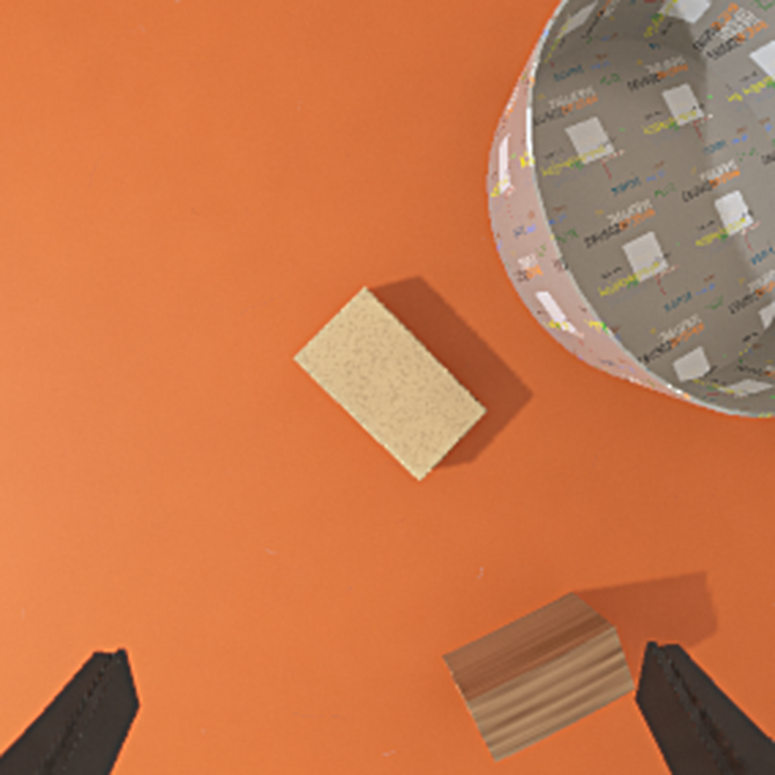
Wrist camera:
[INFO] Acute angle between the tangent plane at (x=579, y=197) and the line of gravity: 90 degrees
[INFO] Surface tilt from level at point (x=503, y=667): 89 degrees
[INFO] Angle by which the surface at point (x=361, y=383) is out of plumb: 90 degrees
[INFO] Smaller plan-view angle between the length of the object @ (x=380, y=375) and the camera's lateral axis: 45 degrees
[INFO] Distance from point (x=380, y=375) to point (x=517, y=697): 5.4 inches
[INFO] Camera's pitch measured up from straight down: 8 degrees
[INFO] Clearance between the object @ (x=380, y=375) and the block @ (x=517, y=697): 3.3 inches
